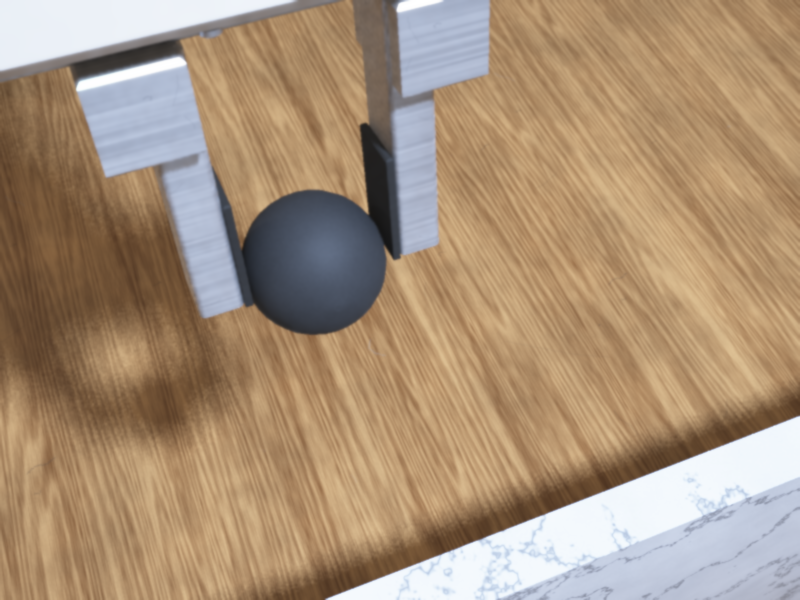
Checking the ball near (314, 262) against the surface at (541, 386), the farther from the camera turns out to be the surface at (541, 386).
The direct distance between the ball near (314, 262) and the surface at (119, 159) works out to 6 cm.
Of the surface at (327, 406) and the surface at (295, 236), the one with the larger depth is the surface at (327, 406).
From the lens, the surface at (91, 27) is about 17 cm away.
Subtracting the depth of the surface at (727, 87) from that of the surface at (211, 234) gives -49 cm.
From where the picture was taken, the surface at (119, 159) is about 19 cm away.
